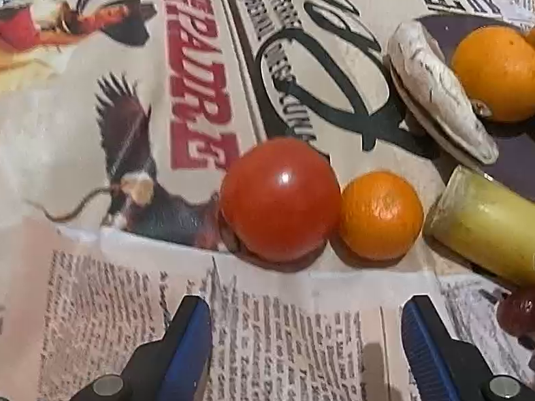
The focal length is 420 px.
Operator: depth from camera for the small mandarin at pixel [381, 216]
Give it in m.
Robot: 0.163
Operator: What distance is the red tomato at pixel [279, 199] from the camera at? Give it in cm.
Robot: 15.0
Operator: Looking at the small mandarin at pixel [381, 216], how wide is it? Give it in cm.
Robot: 3.6
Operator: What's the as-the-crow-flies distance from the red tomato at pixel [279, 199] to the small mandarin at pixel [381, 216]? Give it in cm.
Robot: 4.2
